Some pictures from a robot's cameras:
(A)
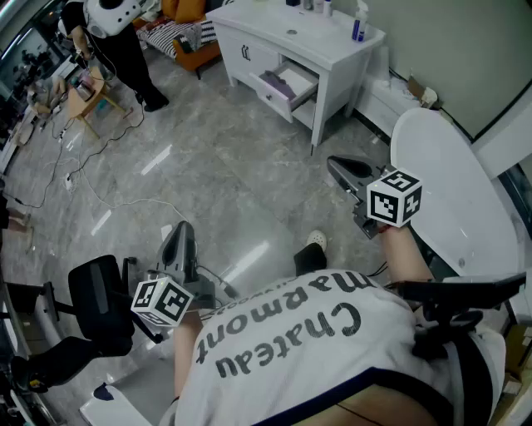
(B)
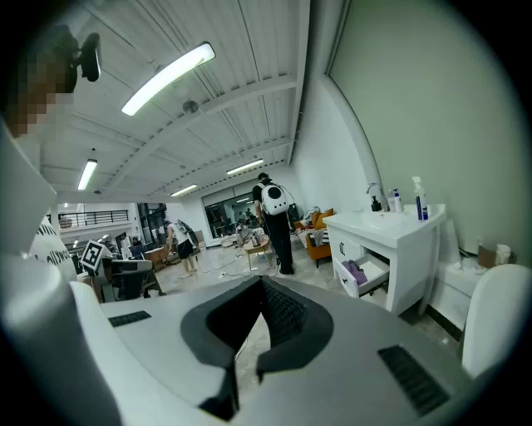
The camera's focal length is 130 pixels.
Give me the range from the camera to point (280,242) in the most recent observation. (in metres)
1.8 m.
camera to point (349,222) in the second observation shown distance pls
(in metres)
0.9 m.
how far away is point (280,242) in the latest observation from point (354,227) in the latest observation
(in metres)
1.2 m.
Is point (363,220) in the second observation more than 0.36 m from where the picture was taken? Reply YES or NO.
YES.
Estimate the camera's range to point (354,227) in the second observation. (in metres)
0.7 m.
